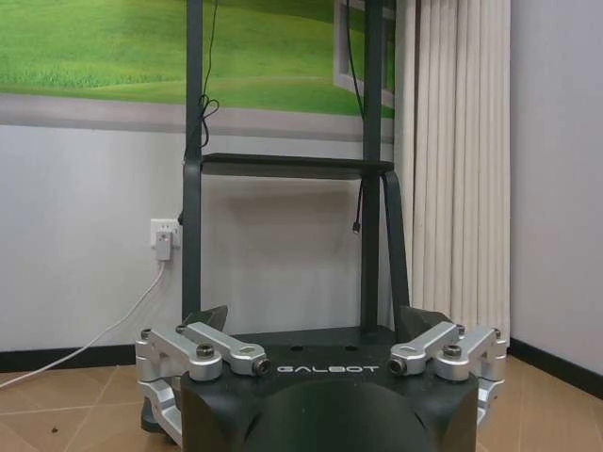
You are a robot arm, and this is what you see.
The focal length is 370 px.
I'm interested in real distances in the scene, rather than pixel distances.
The distance separating the spot at 422,226 and the spot at 543,169 is roughly 38.8 cm.
From the lens, the spot at 543,169 is about 107.3 cm away.
Measured from the camera, the spot at 282,50 is 113.1 cm away.
Taking depth into account, the spot at 282,50 and the spot at 78,95 are 60.2 cm apart.
The spot at 78,95 sits 101.9 cm from the camera.
